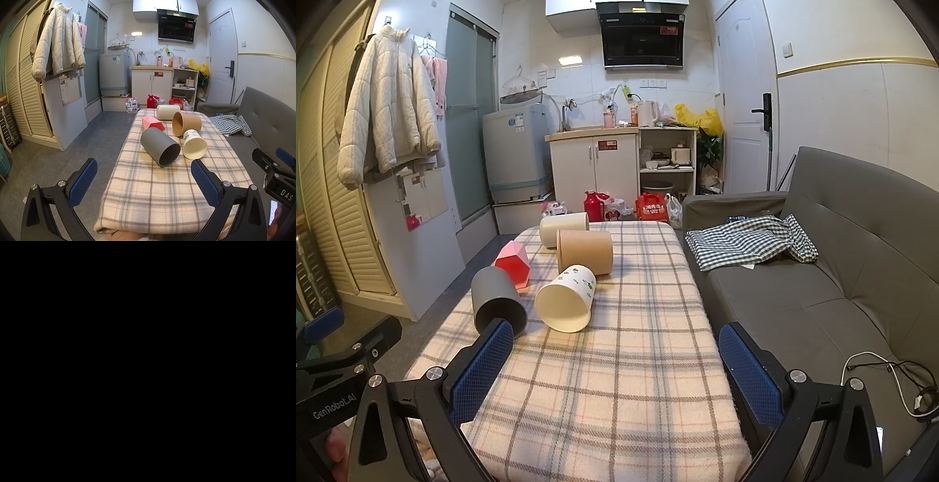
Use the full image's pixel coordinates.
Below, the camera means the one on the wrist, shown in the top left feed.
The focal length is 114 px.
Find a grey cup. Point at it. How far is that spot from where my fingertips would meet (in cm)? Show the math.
Where the fingertips would meet: at (143, 156), depth ~ 13.1 cm
Grey cup: at (160, 147), depth ~ 26.2 cm
Forward = object depth - fingertip depth = 26.2 - 13.1 = 13.1 cm
Right of the fingertips ~ 3.9 cm
Down from the fingertips ~ 1.4 cm
Total distance = sqrt(forward**2 + right**2 + down**2) = sqrt(13.1**2 + 3.9**2 + 1.4**2) = 13.7 cm
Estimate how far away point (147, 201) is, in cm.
19.6
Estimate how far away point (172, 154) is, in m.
0.301
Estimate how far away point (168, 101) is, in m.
1.998
